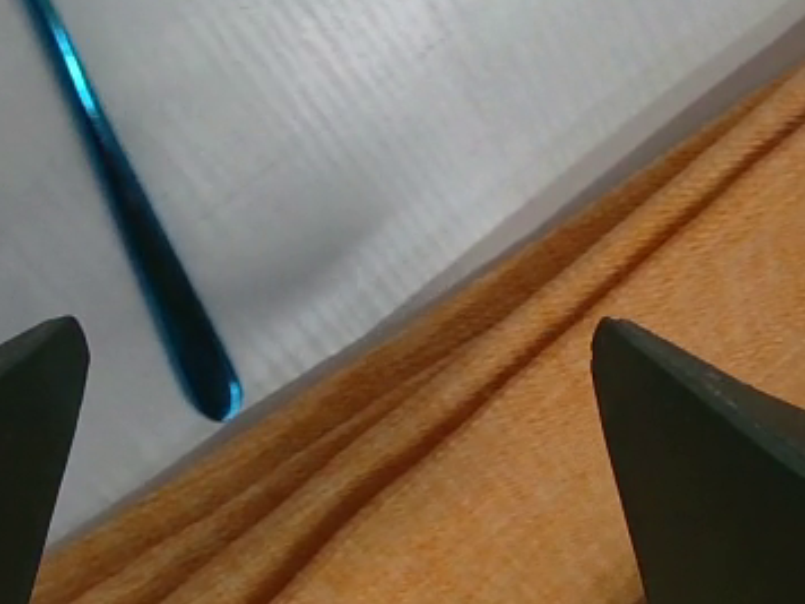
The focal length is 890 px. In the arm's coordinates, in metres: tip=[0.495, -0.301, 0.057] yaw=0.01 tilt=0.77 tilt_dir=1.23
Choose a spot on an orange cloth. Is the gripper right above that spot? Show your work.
Orange cloth: at (392, 575)
Where the gripper would land: (283, 293)
Gap right in the image ≈ 0.019 m
Gap up in the image ≈ -0.060 m
Image right, in the arm's axes = (cos(yaw), sin(yaw)) = (cos(0.01), sin(0.01)) = (1.000, 0.010)
Image up, in the arm's axes = (-sin(yaw), cos(yaw)) = (-0.010, 1.000)
Move = gap right · image right + gap up · image up = 0.019 · (1.000, 0.010) + (-0.060) · (-0.010, 1.000) = (0.020, -0.060) m
Goal = tip + move = (0.495, -0.301) + (0.020, -0.060) = (0.515, -0.361) m
Length of the move = √(0.020² + (-0.060)²) = 0.063 m
Lined up (within 0.02 m)? 0.063 ≥ 0.02, so no
